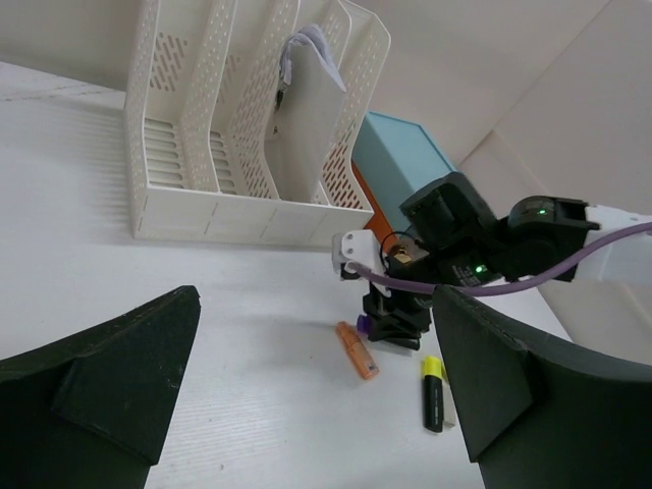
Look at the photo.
A string stretched from point (466, 92) to point (513, 307) would measure 19 inches.
Measured from the camera, point (513, 307) is 32 inches away.
As the crow flies, point (200, 157) to point (428, 389) is 17 inches.
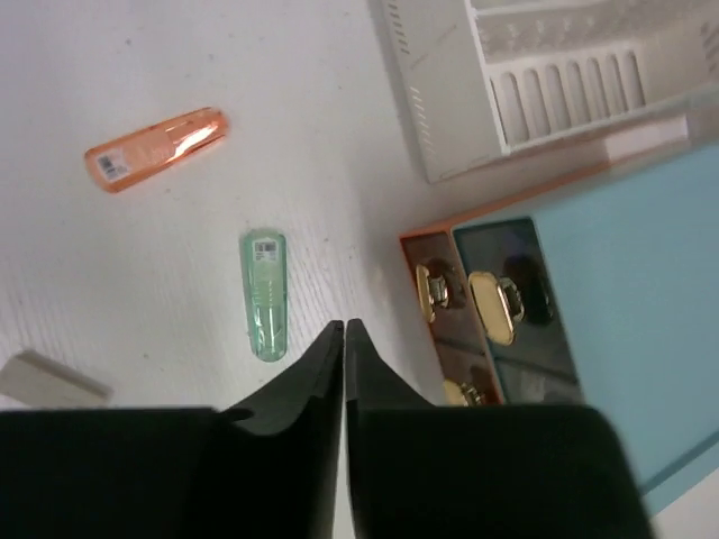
A string stretched from point (412, 84) to point (163, 291) would measure 9 inches.
Measured from the camera, point (625, 429) is 8 inches away.
As the crow flies, point (684, 168) to point (367, 252) is 8 inches.
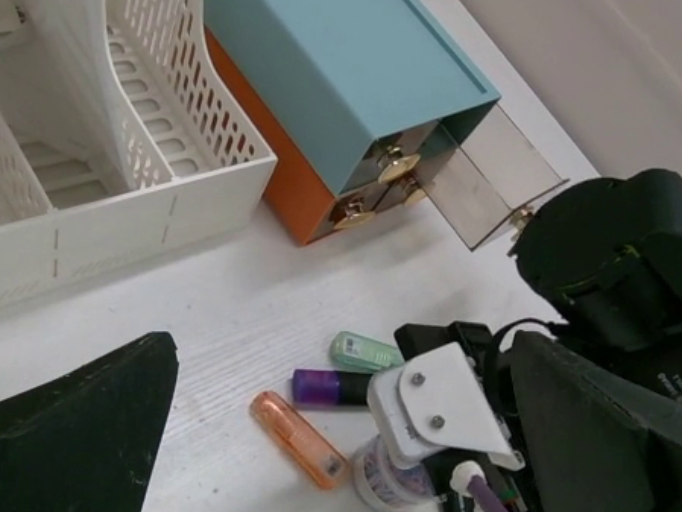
A string stretched from point (577, 259) to point (254, 17) would measure 13 inches.
Measured from the camera, point (672, 56) is 27 inches away.
As the crow flies, point (465, 256) to point (573, 81) is 14 inches.
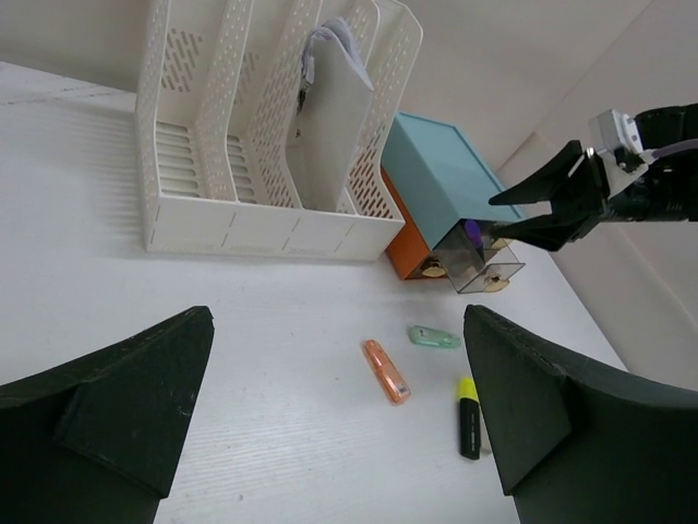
A string stretched from point (378, 46) to point (17, 416) would measure 26 inches.
Measured from the camera, point (567, 499) is 3 inches away.
As the crow flies, point (418, 426) to point (240, 189) is 16 inches.
